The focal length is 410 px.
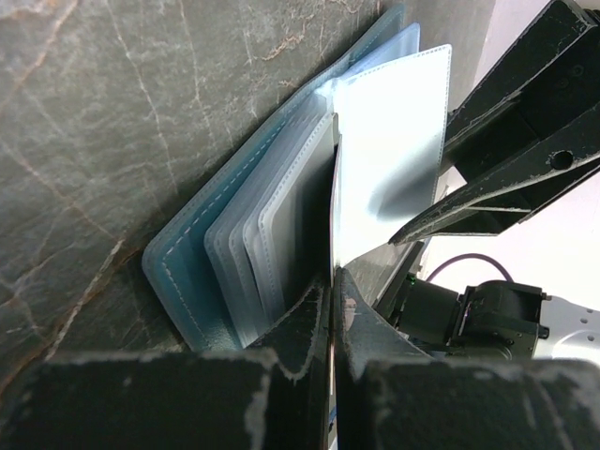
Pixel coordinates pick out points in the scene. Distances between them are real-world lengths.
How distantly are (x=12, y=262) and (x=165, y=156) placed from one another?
0.110ft

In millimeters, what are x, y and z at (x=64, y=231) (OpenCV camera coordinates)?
(-40, 1, 73)

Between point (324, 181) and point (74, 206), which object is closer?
point (74, 206)

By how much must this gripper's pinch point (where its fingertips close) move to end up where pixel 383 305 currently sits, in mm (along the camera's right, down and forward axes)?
(72, 61, 248)

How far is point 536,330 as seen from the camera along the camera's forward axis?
1.147 ft

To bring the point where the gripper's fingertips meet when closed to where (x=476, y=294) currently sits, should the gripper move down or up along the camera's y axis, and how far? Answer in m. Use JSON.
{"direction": "down", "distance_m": 0.054}

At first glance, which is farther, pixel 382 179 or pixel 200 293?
pixel 382 179

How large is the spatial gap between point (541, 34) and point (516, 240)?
0.559m

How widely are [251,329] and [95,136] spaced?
6.7cm

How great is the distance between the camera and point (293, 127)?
0.117 m

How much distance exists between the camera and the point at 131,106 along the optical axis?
0.077 meters

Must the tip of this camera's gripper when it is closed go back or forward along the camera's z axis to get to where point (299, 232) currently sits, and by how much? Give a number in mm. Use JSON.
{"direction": "back", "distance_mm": 27}

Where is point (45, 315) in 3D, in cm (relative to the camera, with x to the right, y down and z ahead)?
(-4.4, 1.6, 7.5)

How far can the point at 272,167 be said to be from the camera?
0.345 ft

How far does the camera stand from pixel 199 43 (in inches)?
3.40

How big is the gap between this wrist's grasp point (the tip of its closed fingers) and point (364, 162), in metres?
0.050

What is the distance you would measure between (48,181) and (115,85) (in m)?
0.020

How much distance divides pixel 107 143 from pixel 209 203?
27 mm

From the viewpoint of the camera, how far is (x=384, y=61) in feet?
0.516

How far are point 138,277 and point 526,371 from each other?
0.081 meters

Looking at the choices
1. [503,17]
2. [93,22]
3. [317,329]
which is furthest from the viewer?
[503,17]

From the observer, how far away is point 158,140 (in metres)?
0.085

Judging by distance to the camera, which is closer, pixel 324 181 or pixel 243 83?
pixel 243 83

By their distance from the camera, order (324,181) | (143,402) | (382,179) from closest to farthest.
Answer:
(143,402) → (324,181) → (382,179)

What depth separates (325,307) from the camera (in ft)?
0.346

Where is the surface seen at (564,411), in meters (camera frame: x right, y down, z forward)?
(0.020, 0.014, 0.029)

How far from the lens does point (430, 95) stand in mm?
161
